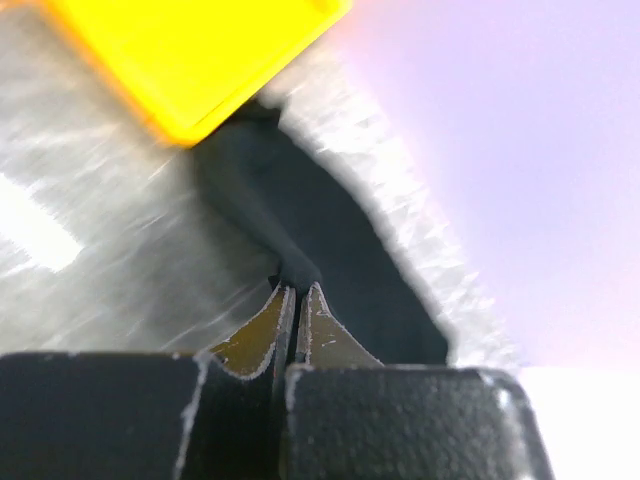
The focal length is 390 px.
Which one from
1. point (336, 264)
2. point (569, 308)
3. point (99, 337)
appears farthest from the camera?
point (569, 308)

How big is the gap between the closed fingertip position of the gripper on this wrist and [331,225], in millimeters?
439

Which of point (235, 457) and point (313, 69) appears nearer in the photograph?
point (235, 457)

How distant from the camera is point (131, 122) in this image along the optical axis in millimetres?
429

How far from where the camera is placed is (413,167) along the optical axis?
74.9cm

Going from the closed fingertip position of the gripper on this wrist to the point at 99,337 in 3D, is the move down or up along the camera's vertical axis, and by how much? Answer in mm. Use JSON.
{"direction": "down", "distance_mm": 76}

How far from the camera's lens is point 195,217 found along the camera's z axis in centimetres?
46.5

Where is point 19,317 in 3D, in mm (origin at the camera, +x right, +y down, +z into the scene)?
(-266, 67, 344)

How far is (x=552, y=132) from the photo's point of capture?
58.0 centimetres

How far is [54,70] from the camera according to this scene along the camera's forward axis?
38.6 centimetres

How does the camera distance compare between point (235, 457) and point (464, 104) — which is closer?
point (235, 457)

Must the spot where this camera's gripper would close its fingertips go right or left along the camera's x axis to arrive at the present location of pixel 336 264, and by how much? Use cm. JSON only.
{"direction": "right", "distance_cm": 3.2}

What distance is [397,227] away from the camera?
72.1 cm

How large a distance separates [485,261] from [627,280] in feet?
0.79

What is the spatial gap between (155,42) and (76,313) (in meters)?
0.32

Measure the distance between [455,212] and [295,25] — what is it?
0.45 m

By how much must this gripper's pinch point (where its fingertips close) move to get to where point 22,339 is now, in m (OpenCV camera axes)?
(-0.257, 0.068, 0.194)

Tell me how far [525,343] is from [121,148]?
0.96m

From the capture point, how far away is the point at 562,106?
549mm

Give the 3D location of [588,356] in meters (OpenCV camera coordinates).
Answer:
(0.610, 0.258, 0.875)

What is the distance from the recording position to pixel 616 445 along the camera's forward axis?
0.79 metres

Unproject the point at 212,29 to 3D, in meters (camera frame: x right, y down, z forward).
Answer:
(-0.137, -0.276, 0.503)

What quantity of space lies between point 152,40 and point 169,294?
29.5 centimetres

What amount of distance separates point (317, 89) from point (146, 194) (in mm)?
335

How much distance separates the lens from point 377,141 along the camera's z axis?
71.3 cm

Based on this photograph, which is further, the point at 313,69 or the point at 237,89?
the point at 313,69

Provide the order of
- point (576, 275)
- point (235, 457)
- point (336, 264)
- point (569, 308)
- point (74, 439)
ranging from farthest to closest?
point (569, 308) > point (576, 275) > point (336, 264) > point (235, 457) > point (74, 439)
